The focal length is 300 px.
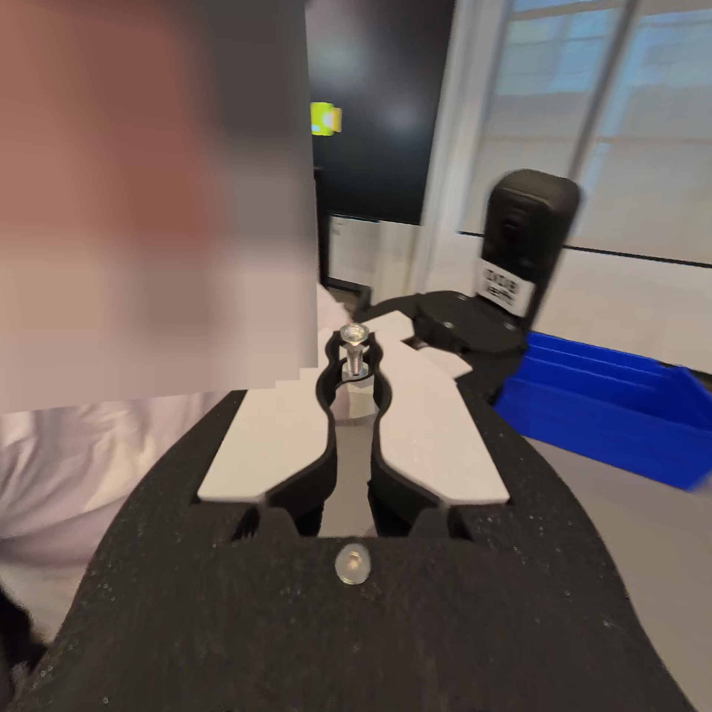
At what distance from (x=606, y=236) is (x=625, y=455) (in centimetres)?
258.7

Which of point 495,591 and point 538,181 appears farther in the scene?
point 538,181

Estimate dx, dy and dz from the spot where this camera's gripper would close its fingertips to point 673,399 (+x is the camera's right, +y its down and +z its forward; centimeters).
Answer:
(52.5, 8.1, 35.0)

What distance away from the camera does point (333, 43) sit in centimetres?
139.5

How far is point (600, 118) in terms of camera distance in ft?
6.649

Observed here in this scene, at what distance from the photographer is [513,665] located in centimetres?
3.9

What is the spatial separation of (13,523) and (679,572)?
61.7 cm

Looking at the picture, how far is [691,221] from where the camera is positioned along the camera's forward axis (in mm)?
2017

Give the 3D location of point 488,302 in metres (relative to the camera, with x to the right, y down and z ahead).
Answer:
(0.095, -0.038, 0.214)

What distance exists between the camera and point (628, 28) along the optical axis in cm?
182.4

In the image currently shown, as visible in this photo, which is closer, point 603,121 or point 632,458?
point 632,458

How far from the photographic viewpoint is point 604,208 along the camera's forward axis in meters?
2.192

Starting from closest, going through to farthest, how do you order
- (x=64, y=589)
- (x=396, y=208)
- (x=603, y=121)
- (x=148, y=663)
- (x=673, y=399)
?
(x=148, y=663), (x=64, y=589), (x=673, y=399), (x=396, y=208), (x=603, y=121)

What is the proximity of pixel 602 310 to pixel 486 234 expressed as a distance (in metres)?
2.901

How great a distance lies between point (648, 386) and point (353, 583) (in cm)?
71.6

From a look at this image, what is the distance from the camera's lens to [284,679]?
38 millimetres

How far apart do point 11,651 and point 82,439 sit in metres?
0.273

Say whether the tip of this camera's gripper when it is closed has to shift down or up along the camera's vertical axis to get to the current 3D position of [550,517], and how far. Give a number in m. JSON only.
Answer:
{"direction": "down", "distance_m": 0.042}

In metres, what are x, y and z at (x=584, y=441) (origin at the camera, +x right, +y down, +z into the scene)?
(0.335, 0.125, 0.438)

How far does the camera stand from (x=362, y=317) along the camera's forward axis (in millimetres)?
192

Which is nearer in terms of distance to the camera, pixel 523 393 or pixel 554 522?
pixel 554 522

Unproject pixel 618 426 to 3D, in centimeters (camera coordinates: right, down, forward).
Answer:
(35.4, 9.5, 40.2)

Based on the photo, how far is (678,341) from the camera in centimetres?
222.6

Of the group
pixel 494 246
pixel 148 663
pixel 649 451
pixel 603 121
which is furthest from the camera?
pixel 603 121

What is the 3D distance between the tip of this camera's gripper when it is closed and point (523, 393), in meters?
0.395

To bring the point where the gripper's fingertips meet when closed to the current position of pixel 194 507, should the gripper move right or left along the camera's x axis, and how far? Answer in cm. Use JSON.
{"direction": "left", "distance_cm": 3.2}

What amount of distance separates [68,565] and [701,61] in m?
3.334
